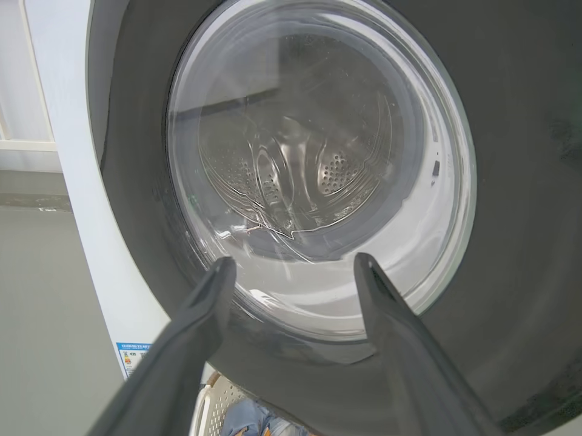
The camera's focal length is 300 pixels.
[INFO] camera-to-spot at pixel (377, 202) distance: 42.5 cm
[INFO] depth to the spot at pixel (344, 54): 33.5 cm
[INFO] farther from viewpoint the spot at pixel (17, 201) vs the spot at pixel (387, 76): the spot at pixel (17, 201)
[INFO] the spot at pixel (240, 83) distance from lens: 34.3 cm
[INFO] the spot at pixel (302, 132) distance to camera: 38.9 cm
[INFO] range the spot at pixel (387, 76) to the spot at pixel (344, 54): 5.7 cm
